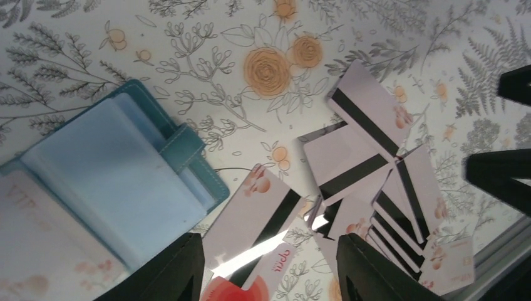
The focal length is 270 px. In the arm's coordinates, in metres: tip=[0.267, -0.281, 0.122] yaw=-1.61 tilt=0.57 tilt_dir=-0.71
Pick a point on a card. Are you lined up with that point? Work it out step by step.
Card: at (59, 266)
Spot straight below the gripper: (217, 198)
Error right in the image ≈ -0.093 m
Error up in the image ≈ -0.031 m
Image right, in the arm's axes = (cos(yaw), sin(yaw)) = (cos(-1.61), sin(-1.61)) = (-0.039, -0.999)
Image up, in the arm's axes = (-sin(yaw), cos(yaw)) = (0.999, -0.039)
Move = error right * image right + error up * image up = -0.093 * (-0.039, -0.999) + (-0.031) * (0.999, -0.039) = (-0.027, 0.094) m
Goal = tip + move = (0.267, -0.281) + (-0.027, 0.094) = (0.240, -0.187) m
Distance to move = sqrt((-0.027)^2 + 0.094^2) = 0.098 m
Lined up (within 0.02 m)? 0.098 >= 0.02, so no
